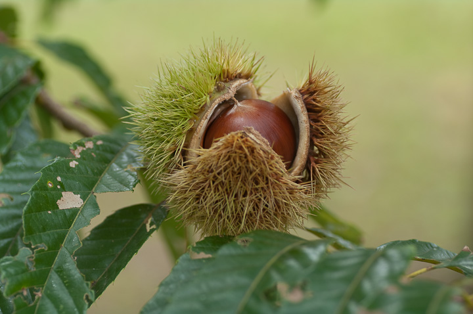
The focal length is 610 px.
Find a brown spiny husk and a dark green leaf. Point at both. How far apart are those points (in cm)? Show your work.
Brown spiny husk: pixel (238, 188), depth ≈ 18.5 cm
Dark green leaf: pixel (117, 243), depth ≈ 20.5 cm
Offset in the image plane ≈ 4.5 cm
Depth offset = 20.5 - 18.5 = 2.0 cm
Distance = √(offset in the image plane² + depth offset²) = √(4.5² + 2.0²) = 4.9 cm
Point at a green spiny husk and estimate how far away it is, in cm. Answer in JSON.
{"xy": [184, 101], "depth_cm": 19.5}
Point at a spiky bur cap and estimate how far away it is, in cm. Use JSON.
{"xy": [237, 156], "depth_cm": 18.2}
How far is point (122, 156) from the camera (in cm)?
21.9
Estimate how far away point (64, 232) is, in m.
0.188
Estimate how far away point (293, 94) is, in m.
0.207
